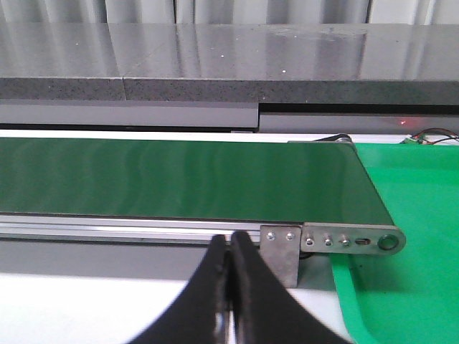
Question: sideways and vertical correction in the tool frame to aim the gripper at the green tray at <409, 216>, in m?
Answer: 0.203 m to the right, then 0.128 m down

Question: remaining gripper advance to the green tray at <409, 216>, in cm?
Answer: 26.4 cm

